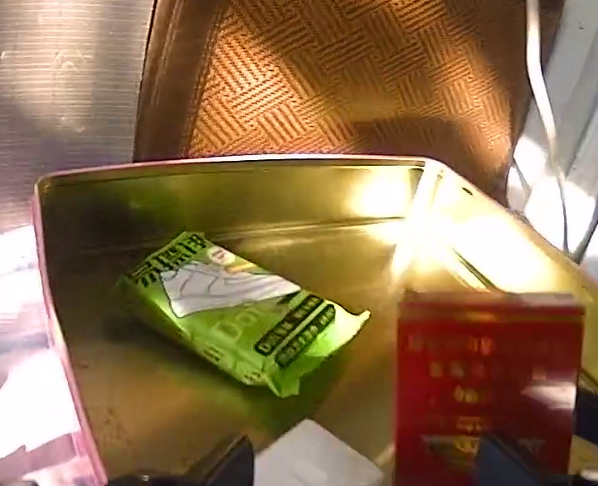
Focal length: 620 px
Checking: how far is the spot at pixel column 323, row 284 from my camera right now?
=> 16.8 inches
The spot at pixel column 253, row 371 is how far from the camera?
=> 12.4 inches
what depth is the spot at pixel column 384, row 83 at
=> 17.2 inches
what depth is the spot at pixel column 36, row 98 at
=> 13.1 inches
